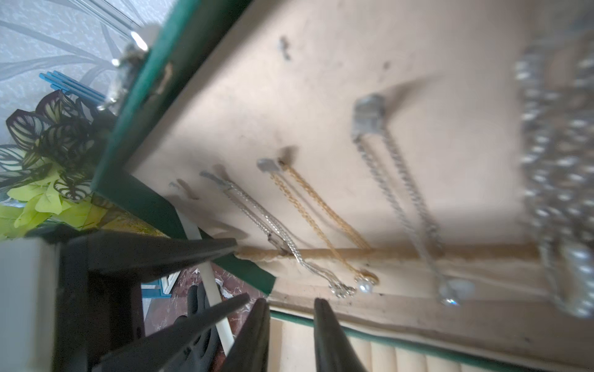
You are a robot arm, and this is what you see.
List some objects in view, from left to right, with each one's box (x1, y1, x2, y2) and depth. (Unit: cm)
1. silver chain necklace: [200, 171, 356, 298]; 14.5 cm
2. gold chain necklace: [257, 158, 379, 293]; 13.5 cm
3. silver chain necklace: [352, 94, 459, 305]; 6.1 cm

